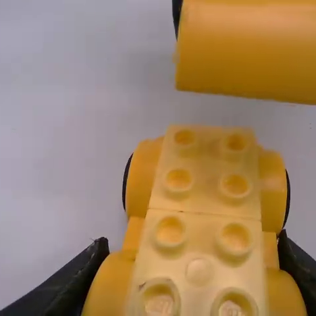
(1) Can you tell me the distance from the gripper's fingers to the studded yellow car seen at (199, 227)? A rough figure will do.
Solution: 0.03 m away.
